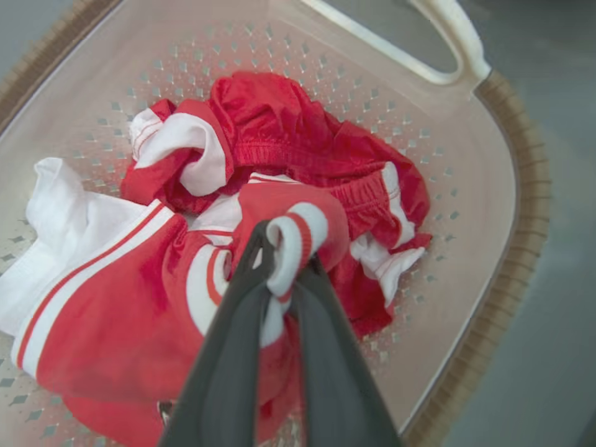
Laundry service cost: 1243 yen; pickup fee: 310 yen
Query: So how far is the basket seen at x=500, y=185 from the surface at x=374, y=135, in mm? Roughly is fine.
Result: 84 mm.
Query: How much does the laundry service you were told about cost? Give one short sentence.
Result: The laundry service costs 1243 yen.
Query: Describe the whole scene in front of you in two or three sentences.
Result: I'm looking down into a pale, perforated plastic basket with a curved handle and a ribbed tan rim. Red and white clothes are bunched up inside it, and my dark gripper reaches in among them. The surface around the basket is a plain grey-green.
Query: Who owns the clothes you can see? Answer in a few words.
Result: I can't tell from the photo.
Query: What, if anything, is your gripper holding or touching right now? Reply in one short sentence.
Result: My gripper is touching a piece of red and white fabric, which seems to be pinched between its dark fingers.
